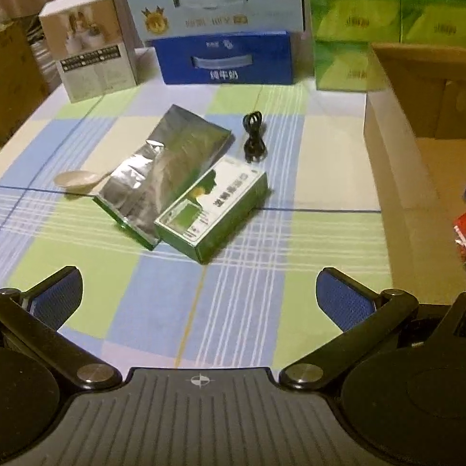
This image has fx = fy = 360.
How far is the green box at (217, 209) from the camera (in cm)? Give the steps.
Actual span ≈ 6.5 cm
Endpoints: (191, 186), (238, 228)
Apparent span = √((238 - 191)² + (228 - 186)²) = 63 px
Depth = focal length · actual span / apparent span = 360 · 6.5 / 63 = 37.1 cm
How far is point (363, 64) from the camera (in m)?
0.469
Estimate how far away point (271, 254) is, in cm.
33.3
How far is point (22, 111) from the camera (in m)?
1.295
